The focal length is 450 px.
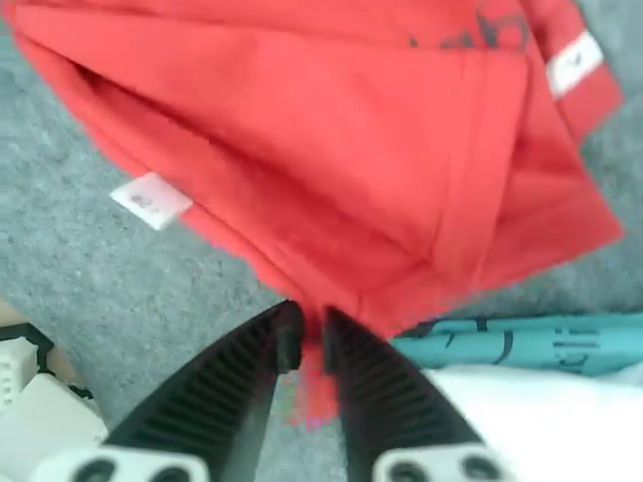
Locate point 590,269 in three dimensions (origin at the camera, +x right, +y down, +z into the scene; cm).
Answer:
(11.5, 1.3, 20.3)

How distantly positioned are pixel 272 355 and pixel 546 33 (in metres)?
0.133

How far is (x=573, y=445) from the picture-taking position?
0.201 metres

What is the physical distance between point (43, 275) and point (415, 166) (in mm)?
180

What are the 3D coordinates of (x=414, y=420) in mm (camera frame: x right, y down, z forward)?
(16, 34, 87)

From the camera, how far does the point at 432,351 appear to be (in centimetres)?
20.7

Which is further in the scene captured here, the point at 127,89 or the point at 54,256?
the point at 54,256

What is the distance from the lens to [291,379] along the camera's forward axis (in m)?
0.233

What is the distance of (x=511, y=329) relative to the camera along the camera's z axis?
0.205 meters

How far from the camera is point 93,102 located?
0.520ft

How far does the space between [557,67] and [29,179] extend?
21.3 centimetres

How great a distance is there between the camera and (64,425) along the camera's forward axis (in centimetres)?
24.5

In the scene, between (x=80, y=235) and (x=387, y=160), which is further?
(x=80, y=235)

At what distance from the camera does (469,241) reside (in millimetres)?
165

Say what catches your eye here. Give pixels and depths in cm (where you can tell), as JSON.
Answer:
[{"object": "teal shirt", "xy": [502, 341], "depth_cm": 20.4}, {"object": "red fabric shirt", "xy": [332, 150]}]

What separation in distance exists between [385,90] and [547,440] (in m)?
0.167

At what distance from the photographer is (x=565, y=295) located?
20.9 cm

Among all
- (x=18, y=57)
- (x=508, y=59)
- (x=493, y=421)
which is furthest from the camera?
(x=493, y=421)
